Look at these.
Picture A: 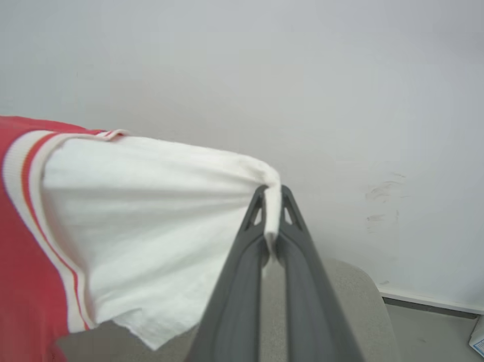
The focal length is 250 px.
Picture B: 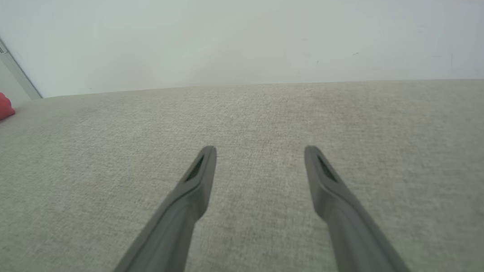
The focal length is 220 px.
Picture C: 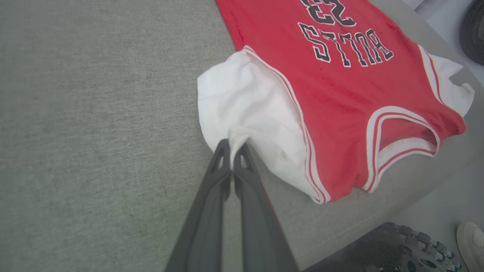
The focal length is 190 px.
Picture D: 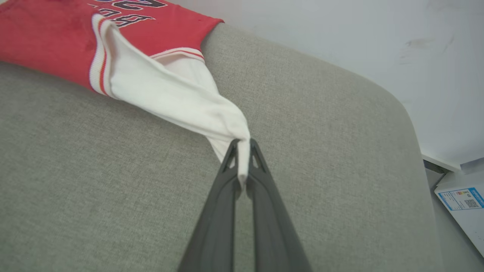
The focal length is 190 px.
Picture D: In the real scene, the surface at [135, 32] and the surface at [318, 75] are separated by 25.5 cm, point to point.
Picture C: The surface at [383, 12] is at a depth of 37.5 cm.
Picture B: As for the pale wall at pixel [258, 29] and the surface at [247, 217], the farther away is the pale wall at pixel [258, 29].
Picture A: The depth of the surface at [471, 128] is 45.4 cm.
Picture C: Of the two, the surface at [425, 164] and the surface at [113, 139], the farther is the surface at [425, 164].
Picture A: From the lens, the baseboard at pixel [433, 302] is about 75.4 cm away.
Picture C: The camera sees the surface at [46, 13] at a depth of 16.8 cm.
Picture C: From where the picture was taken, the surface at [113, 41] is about 17.1 cm away.
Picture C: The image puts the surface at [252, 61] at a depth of 18.6 cm.
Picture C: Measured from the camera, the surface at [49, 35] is 15.8 cm away.
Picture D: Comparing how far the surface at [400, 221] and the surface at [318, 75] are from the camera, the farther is the surface at [318, 75].
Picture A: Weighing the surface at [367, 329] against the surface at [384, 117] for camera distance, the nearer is the surface at [367, 329].
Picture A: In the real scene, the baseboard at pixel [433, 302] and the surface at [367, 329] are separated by 56.1 cm, point to point.
